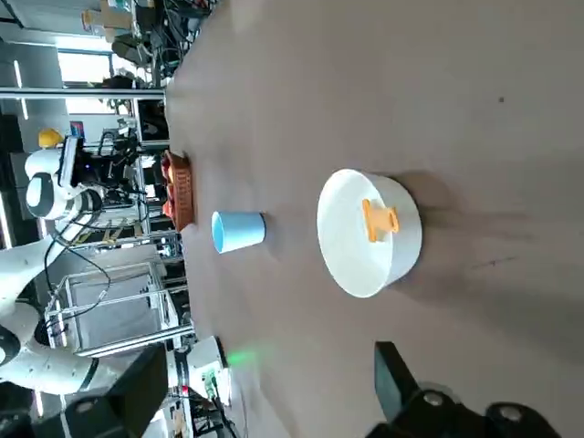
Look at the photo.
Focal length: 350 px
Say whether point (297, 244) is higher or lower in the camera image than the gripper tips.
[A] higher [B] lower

A

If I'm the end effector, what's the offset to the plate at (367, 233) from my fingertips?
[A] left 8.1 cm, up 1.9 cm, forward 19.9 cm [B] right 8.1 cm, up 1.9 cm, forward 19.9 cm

B

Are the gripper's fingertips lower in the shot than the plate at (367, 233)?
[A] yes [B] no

A

